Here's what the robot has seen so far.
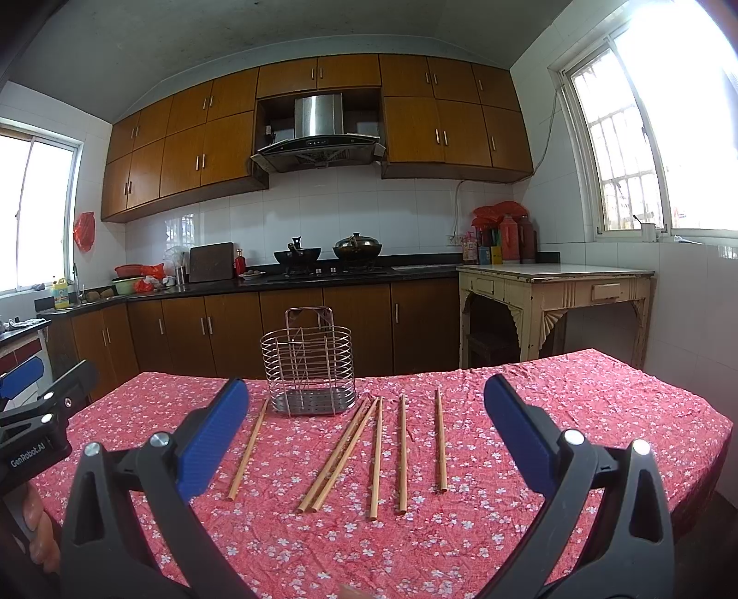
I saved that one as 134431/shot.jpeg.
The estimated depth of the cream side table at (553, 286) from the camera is 2.5 feet.
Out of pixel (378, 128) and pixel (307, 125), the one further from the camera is pixel (378, 128).
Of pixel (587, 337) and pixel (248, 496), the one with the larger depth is pixel (587, 337).
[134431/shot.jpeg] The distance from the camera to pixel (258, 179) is 5.6 feet.
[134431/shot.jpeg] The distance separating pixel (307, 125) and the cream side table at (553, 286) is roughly 5.6 feet.
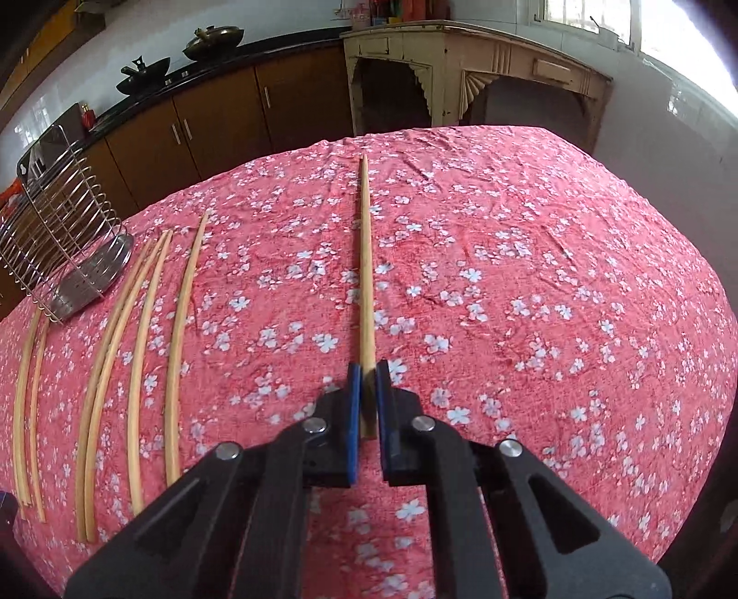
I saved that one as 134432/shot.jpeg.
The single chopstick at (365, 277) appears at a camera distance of 0.5 feet.
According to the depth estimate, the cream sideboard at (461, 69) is 1.4 feet from the camera.
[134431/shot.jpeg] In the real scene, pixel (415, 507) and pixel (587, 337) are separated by 5.4 feet, point to point.
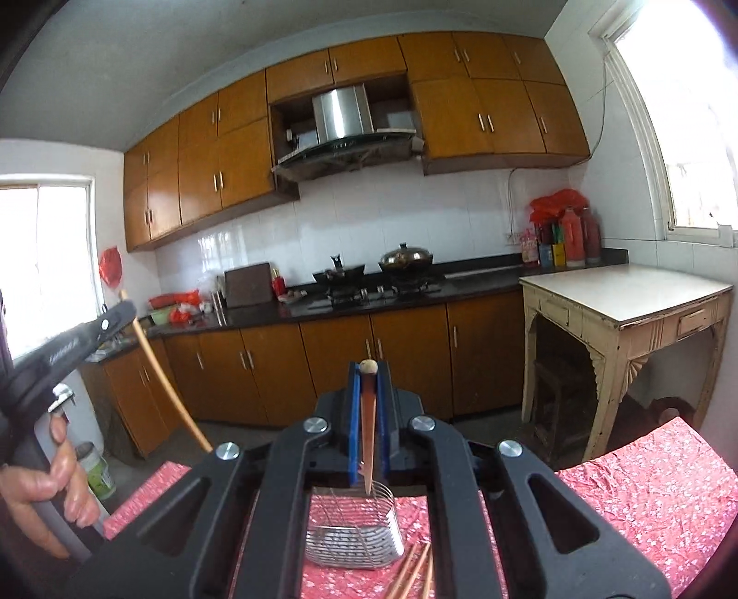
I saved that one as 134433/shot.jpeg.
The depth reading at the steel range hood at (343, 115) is 4.6 feet.
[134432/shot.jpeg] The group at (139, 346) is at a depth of 0.4 feet.
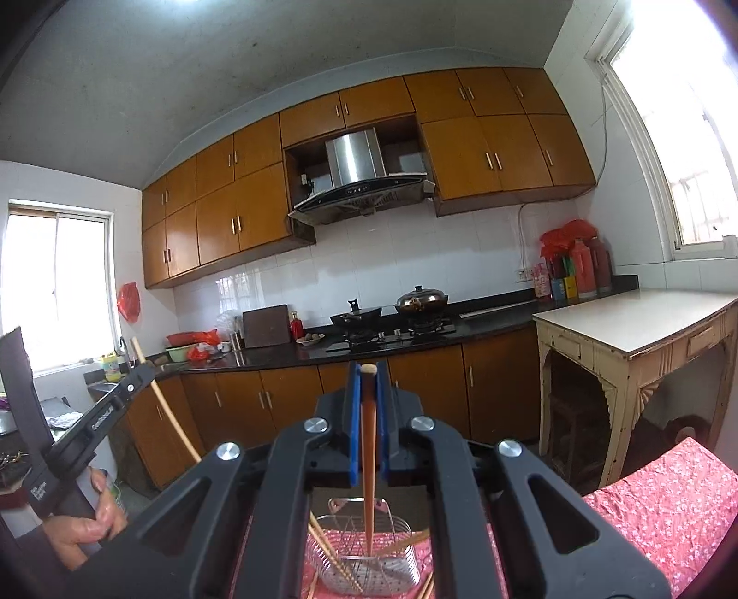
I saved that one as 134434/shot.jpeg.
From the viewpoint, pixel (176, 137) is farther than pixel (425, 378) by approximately 1.2 feet.
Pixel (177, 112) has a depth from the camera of 4.6 feet.
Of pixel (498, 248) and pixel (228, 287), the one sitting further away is pixel (228, 287).
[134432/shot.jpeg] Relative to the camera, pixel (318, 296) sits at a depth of 0.5 feet.
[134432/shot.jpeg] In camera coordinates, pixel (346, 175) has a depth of 0.8 feet.
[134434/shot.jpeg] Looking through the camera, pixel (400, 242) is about 6.1 feet away.
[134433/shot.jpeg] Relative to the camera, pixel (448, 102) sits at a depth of 4.1 feet.
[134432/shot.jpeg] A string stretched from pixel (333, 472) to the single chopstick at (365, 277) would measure 0.4 feet.
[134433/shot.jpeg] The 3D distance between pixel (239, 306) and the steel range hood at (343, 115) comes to 4.9 feet.
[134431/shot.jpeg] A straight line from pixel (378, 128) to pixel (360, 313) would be 4.7 feet long.
